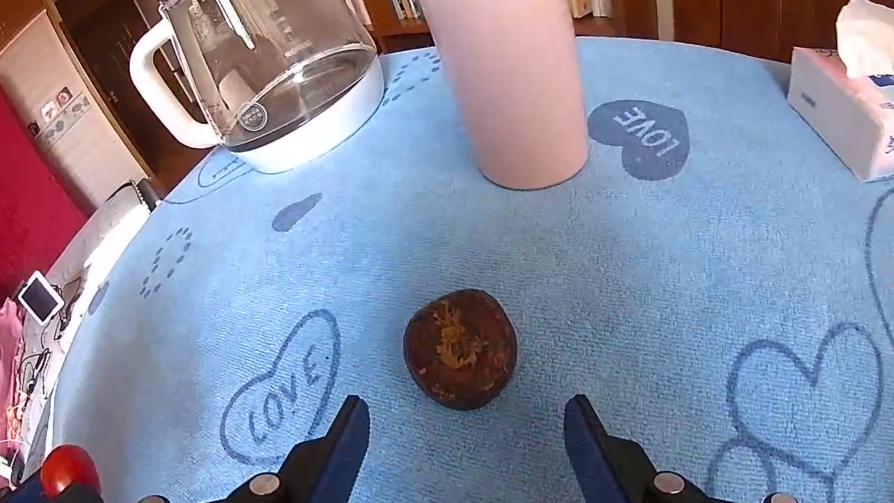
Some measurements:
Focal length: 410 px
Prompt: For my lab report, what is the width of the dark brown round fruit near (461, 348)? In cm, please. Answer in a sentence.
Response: My estimate is 4.0 centimeters.

